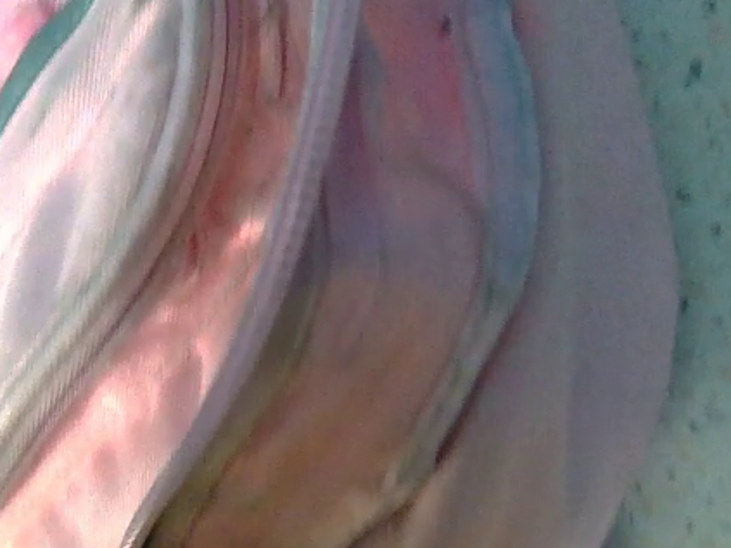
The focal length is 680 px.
larger camera distance the spot at (144,543) or the spot at (699,465) ... the spot at (699,465)
the spot at (187,484) distance to camera ... 8.8 centimetres
viewer distance to the spot at (659,488) ... 14.2 centimetres
camera depth of the spot at (636,82) ... 15.4 centimetres
